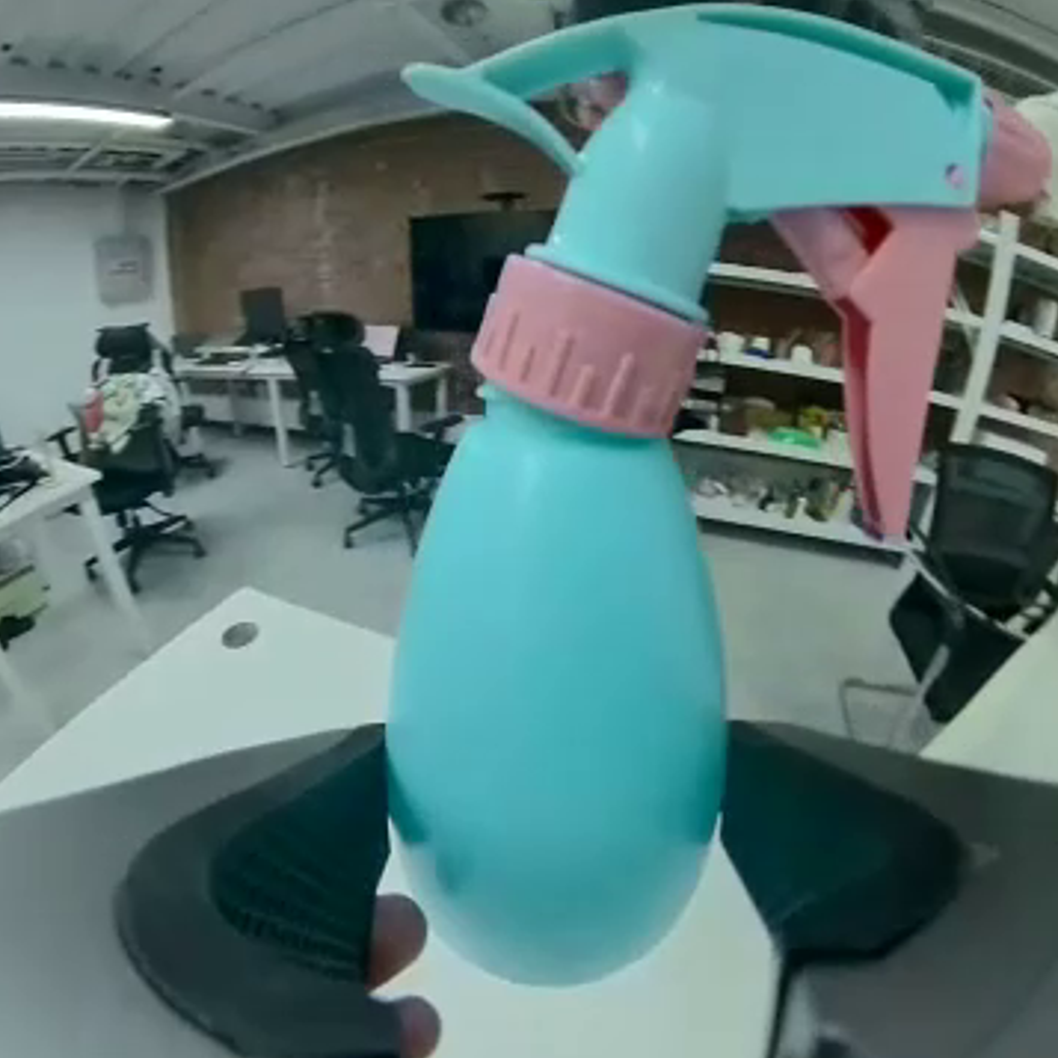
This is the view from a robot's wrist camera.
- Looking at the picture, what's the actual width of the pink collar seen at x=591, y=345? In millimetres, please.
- Looks like 18 mm.
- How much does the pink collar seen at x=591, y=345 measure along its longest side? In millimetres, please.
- Maybe 31 mm.
